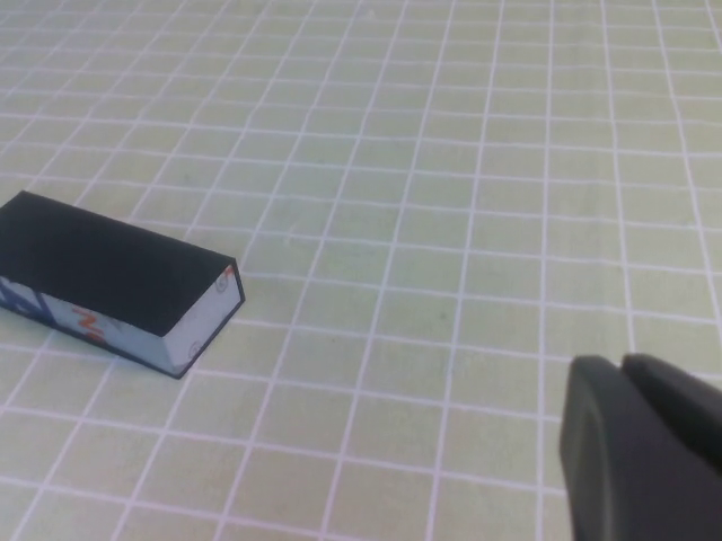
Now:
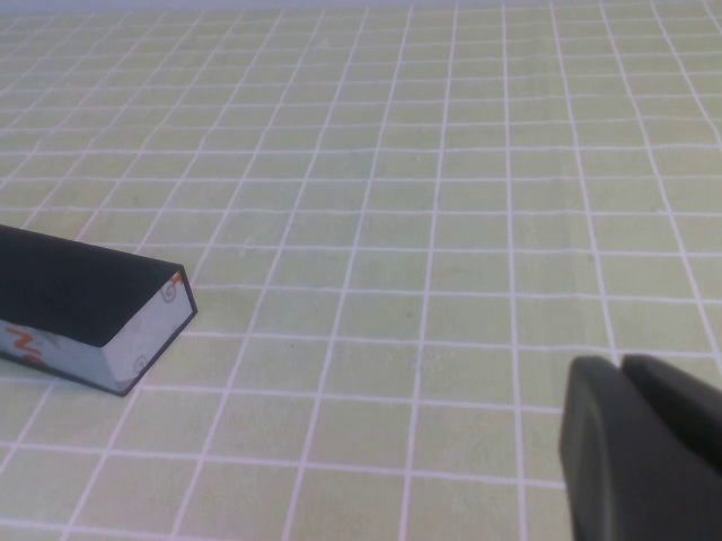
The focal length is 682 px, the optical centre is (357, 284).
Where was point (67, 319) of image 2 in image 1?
[129, 307]
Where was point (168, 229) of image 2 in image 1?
[217, 211]
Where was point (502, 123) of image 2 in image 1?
[543, 117]
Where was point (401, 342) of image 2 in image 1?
[434, 344]
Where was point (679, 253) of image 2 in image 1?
[705, 271]
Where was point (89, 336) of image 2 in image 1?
[150, 324]
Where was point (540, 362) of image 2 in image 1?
[564, 374]
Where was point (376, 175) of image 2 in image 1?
[417, 167]
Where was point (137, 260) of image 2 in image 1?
[192, 251]
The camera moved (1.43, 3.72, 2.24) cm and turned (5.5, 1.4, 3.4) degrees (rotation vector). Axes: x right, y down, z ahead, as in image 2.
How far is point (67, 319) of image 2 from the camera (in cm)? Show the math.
Same point in image 1: (129, 307)
Lens distortion: small
Without the rotation = (129, 307) rotated by (-5.5, -1.4, -3.4) degrees = (112, 388)
Disparity in y = 388 - 319 = 69 px
Pixels from centre = 388 - 284 = 104 px
Depth = (focal length × move down - pixels from centre × move ahead) / disparity = (682 × 3.72 - 104 × 2.24) / 69 = (2537.04 - 232.96) / 69 = 2304.08 / 69 = 33.4 cm
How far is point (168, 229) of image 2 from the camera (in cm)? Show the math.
Same point in image 1: (217, 211)
Lens distortion: small
Without the rotation = (217, 211) rotated by (-5.5, -1.4, -3.4) degrees = (198, 285)
Disparity in y = 285 - 229 = 56 px
Pixels from centre = 285 - 284 = 1 px
Depth = (focal length × move down - pixels from centre × move ahead) / disparity = (682 × 3.72 - 1 × 2.24) / 56 = (2537.04 - 2.24) / 56 = 2534.8 / 56 = 45.3 cm
